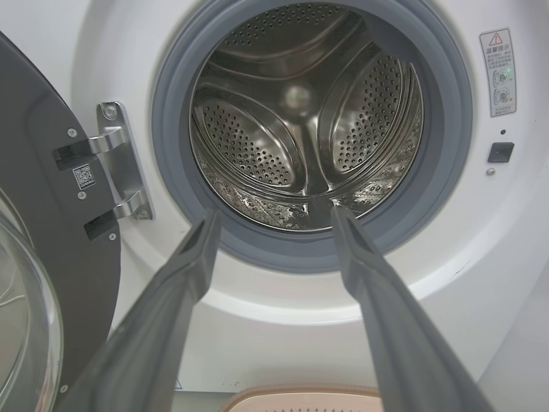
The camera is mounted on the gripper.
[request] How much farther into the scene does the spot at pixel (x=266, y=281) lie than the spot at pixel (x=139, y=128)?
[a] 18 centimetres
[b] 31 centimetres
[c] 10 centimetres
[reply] c
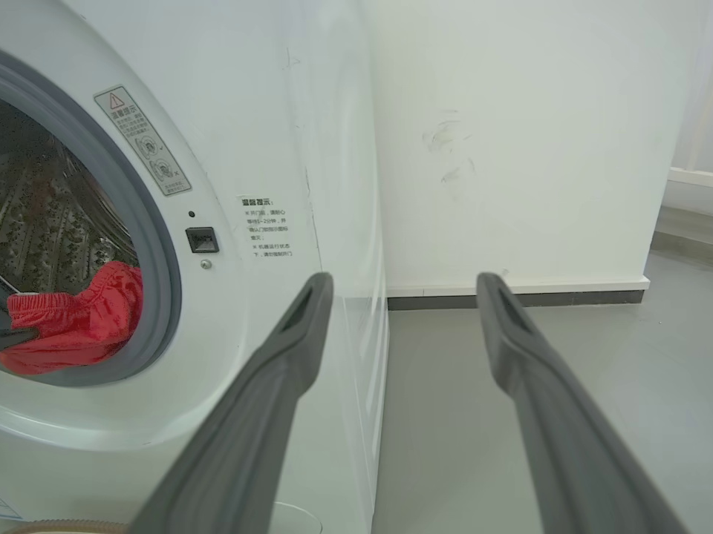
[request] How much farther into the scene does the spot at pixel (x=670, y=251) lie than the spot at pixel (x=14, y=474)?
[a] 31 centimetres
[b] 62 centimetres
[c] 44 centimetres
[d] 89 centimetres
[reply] b
